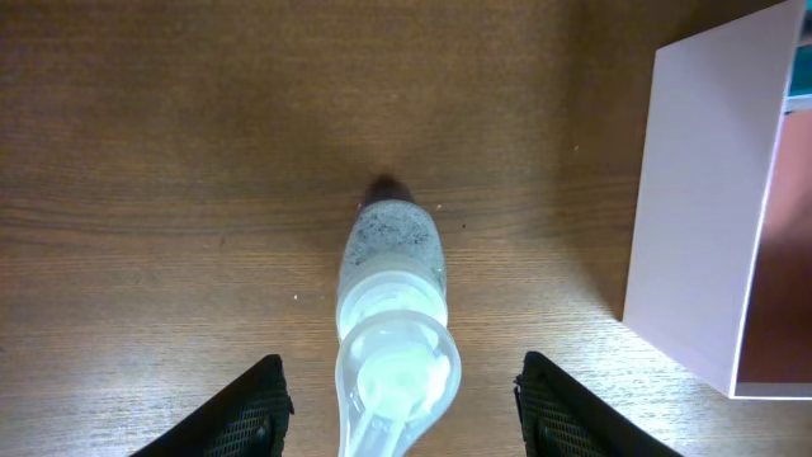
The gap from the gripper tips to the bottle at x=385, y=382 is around 10 millimetres.
